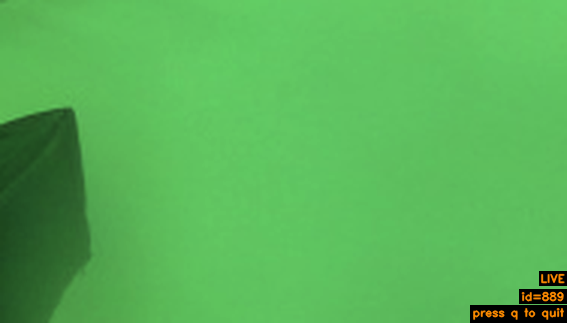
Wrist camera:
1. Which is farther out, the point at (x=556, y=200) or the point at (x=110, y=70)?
The point at (x=110, y=70).
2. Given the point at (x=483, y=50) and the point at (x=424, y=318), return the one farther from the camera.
The point at (x=483, y=50).
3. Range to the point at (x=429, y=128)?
~25.8 cm.
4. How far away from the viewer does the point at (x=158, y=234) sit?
~22.7 cm.
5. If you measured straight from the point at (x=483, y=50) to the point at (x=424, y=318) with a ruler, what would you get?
~16.4 cm.
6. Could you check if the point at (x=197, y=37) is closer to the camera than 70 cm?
Yes.
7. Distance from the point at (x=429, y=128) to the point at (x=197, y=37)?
~14.5 cm.
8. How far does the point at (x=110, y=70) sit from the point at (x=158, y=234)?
~12.5 cm.
